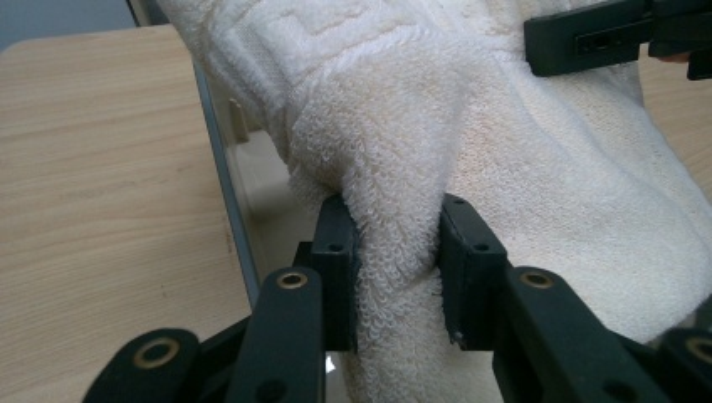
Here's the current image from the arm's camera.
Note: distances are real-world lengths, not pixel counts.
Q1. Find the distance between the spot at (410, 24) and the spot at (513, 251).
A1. 7.3 centimeters.

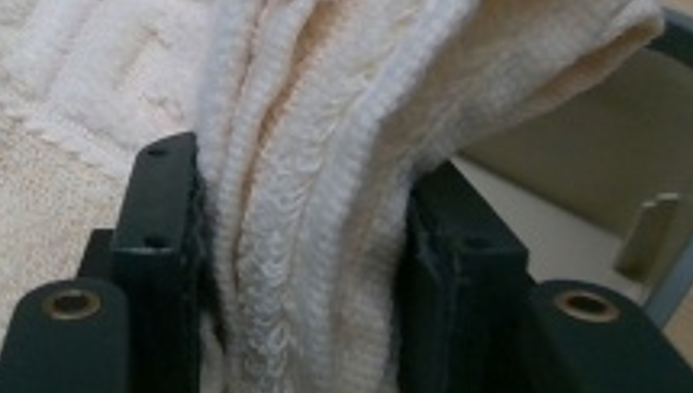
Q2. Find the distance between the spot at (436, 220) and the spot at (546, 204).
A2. 19.2 centimeters.

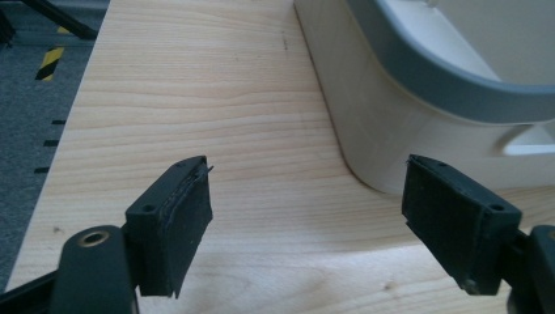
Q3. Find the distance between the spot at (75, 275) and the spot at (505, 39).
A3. 33.8 centimeters.

